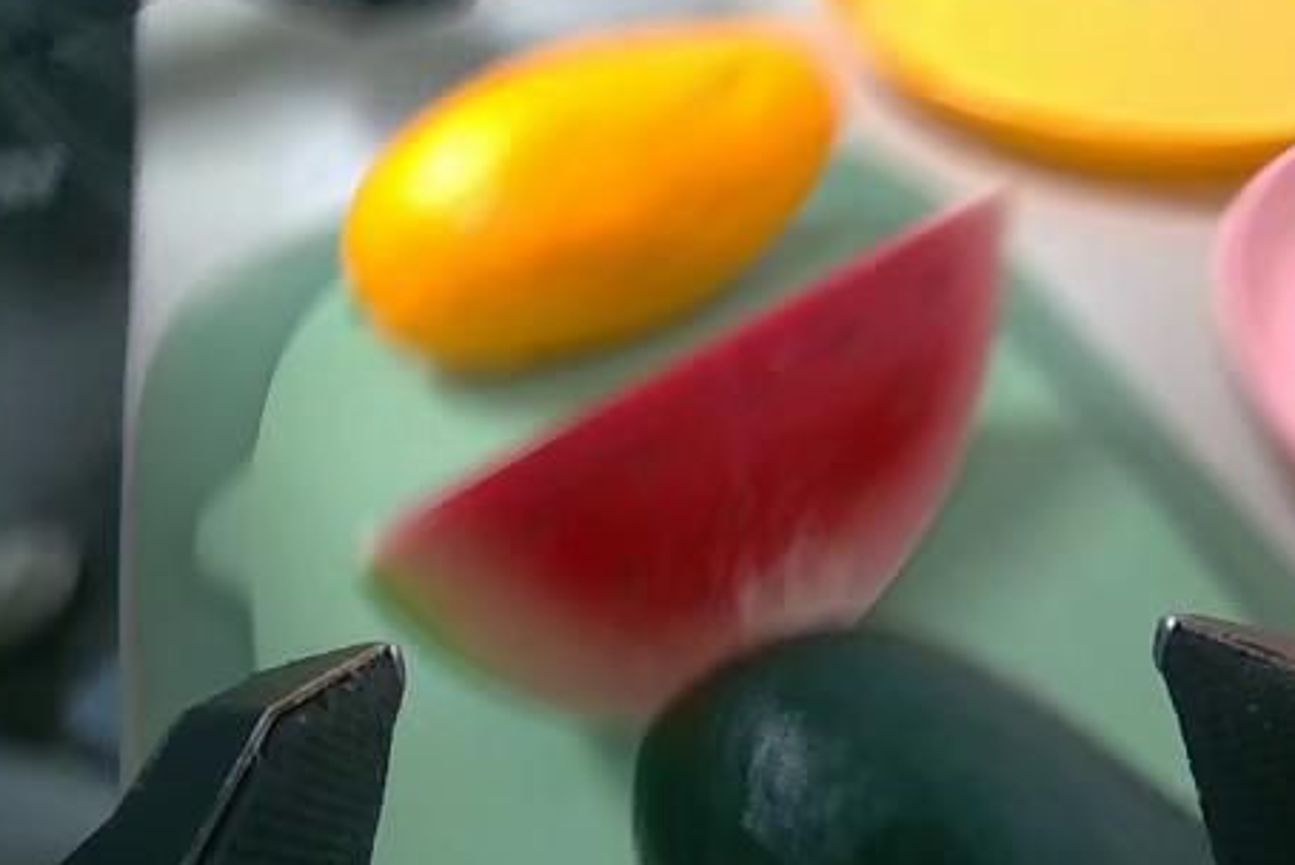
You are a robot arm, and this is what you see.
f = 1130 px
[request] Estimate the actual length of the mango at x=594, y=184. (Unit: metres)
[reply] It measures roughly 0.110 m.
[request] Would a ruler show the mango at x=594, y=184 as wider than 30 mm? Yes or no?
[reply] Yes
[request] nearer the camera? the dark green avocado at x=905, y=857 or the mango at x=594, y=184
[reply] The dark green avocado, I think.
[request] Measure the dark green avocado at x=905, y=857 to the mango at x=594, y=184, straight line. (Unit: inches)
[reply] Roughly 5.9 in.
